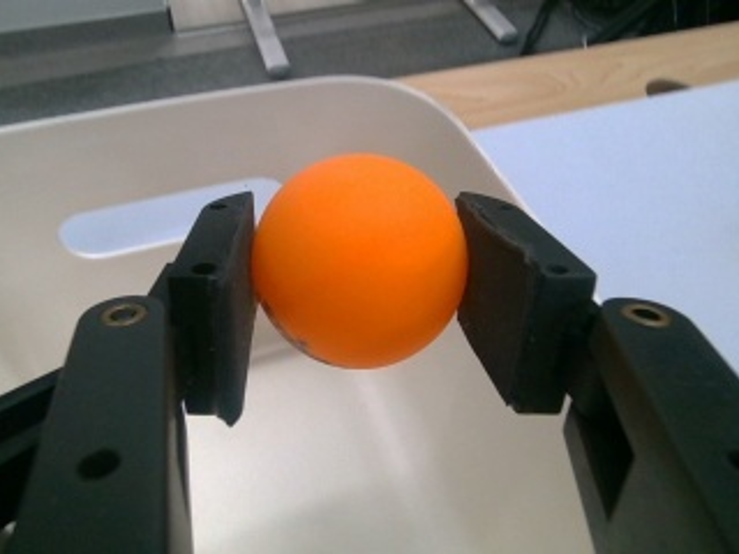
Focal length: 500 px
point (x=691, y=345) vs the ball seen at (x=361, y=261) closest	point (x=691, y=345)
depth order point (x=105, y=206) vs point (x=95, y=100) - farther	point (x=95, y=100)
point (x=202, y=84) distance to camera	142 cm
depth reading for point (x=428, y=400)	23 cm
